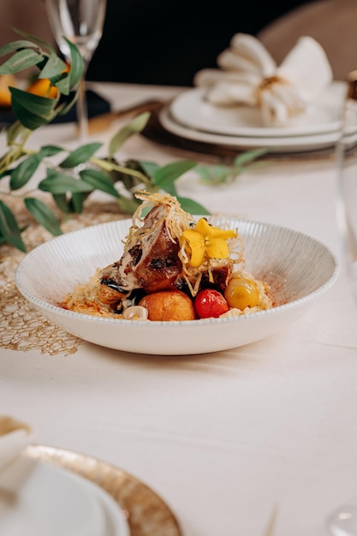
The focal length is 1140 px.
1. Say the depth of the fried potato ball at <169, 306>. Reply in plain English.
The depth is 0.873 m.
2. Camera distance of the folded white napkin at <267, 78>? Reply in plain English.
Roughly 1.357 m from the viewpoint.
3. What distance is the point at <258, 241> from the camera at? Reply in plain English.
Estimated at 0.995 m.
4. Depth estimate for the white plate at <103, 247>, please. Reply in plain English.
It's 0.999 m away.
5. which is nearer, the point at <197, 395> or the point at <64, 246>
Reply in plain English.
I'd say the point at <197, 395>.
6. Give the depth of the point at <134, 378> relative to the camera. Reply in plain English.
0.856 m or so.
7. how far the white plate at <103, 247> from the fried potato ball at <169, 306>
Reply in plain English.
roughly 0.147 m
